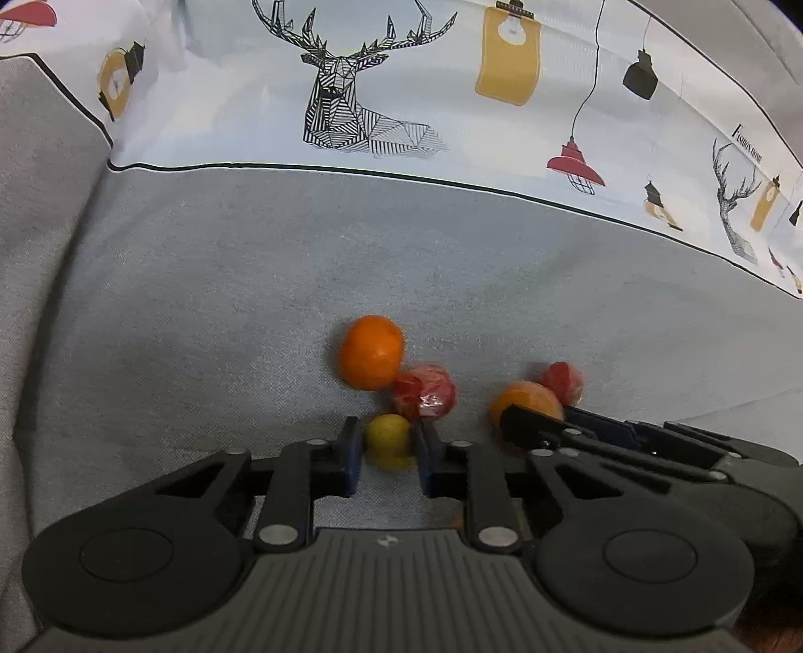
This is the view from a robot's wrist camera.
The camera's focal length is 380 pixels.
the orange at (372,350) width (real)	29 mm
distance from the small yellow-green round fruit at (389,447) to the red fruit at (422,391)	33 mm
